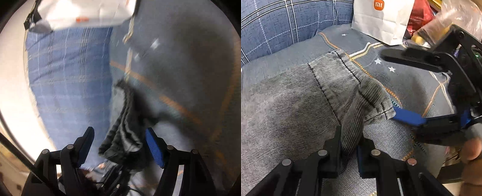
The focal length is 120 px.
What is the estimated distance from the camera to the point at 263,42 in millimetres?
206

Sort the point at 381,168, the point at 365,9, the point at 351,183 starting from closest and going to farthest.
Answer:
the point at 381,168, the point at 351,183, the point at 365,9

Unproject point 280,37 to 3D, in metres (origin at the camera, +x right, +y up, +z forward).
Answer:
(-0.220, 0.172, 0.235)

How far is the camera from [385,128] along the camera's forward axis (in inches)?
6.48

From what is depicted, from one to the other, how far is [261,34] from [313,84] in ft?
0.760

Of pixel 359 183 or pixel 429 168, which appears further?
pixel 429 168

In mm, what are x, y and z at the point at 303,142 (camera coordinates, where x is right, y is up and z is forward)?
(-72, -57, 128)

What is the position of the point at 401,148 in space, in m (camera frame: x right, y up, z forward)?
(0.060, -0.073, 0.154)

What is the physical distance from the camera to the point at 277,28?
21.2 cm

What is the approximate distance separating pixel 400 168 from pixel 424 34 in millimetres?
393

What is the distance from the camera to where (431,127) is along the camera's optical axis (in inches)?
4.84

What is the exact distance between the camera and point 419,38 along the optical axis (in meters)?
0.327

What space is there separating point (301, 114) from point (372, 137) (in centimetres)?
10.3

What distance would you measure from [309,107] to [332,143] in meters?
0.080

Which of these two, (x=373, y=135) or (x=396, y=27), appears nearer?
(x=373, y=135)

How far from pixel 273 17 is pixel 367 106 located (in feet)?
1.033

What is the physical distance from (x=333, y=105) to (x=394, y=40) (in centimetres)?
26.0

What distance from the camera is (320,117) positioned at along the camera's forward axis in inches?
5.83

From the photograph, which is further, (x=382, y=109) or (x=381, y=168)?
(x=382, y=109)

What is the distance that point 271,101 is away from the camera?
0.140 m

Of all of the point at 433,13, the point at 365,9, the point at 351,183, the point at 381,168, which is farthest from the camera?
the point at 433,13

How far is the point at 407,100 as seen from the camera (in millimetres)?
209

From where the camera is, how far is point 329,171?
6.4 centimetres
